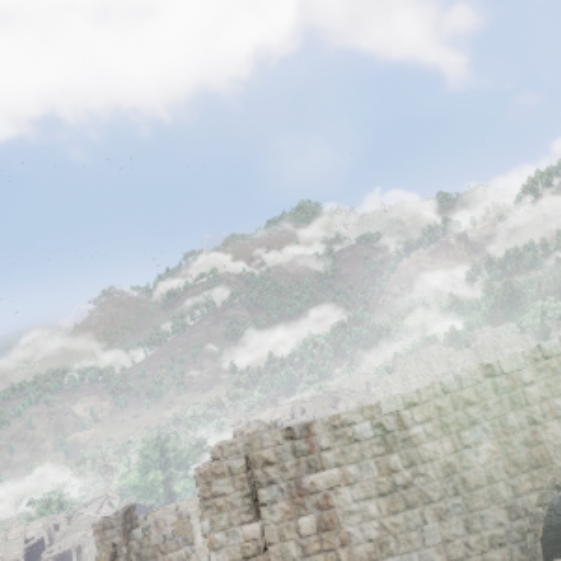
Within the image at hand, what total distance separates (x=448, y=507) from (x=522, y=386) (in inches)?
125

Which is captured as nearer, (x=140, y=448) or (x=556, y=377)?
(x=556, y=377)

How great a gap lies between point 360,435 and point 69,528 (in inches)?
2959

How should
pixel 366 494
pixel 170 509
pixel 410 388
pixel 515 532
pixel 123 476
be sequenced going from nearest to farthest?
pixel 515 532
pixel 366 494
pixel 170 509
pixel 410 388
pixel 123 476

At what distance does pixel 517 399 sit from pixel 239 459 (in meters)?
6.62

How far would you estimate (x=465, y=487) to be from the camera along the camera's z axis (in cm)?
1359

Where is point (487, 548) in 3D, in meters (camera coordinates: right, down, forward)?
(4.61, 5.79, 13.28)

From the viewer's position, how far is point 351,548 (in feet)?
46.7

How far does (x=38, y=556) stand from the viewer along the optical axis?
280ft

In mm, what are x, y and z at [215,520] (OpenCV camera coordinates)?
(-1351, 5481, 14930)

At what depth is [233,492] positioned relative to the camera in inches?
584

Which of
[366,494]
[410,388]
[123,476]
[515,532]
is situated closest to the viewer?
[515,532]

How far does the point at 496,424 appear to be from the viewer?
1350 cm

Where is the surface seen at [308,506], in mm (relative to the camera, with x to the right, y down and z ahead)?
(796, 5172, 14652)

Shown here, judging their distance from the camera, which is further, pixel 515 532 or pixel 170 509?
pixel 170 509

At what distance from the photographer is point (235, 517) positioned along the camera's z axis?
14.8 m

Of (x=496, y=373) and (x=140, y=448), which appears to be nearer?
(x=496, y=373)

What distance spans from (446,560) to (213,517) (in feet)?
17.7

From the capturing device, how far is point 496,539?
43.4 ft

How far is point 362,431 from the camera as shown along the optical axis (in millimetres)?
14390

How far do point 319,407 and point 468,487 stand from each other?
67247mm

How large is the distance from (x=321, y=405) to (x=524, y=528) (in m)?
68.2

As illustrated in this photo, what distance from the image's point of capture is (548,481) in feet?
42.4
